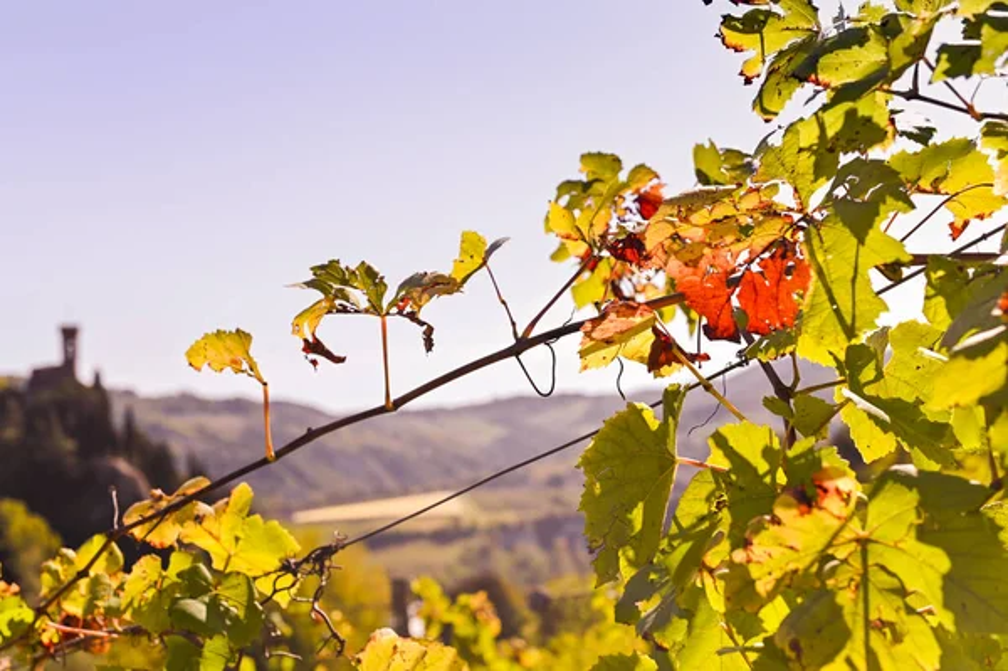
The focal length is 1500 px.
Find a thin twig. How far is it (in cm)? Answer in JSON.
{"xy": [531, 461], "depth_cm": 104.5}
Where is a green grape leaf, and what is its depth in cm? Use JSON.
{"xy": [629, 486], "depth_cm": 103.1}
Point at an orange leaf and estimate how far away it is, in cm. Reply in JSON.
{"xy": [773, 291], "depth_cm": 103.6}
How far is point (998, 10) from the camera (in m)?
1.017
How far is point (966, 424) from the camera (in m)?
1.025
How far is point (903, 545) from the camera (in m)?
1.015
